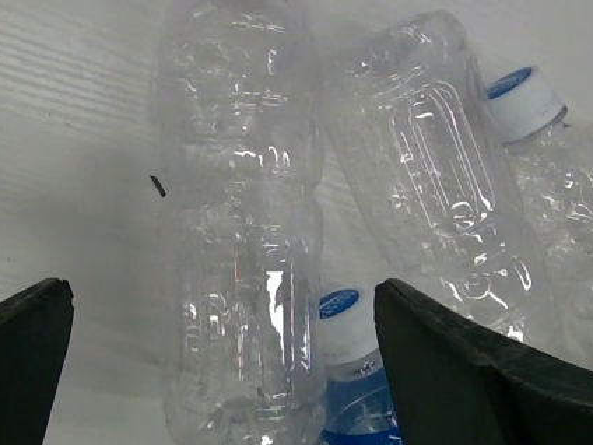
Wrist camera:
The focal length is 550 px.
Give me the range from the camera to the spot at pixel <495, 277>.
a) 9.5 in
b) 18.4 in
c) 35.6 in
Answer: a)
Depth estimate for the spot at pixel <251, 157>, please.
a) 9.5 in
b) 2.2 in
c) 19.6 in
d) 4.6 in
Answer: a)
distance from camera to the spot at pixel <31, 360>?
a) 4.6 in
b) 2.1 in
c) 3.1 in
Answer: a)
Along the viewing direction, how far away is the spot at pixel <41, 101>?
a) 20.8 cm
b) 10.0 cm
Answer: a)
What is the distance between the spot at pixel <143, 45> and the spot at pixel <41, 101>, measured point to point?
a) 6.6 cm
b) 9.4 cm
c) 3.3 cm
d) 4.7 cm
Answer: d)
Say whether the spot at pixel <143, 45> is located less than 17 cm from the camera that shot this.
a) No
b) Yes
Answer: a)
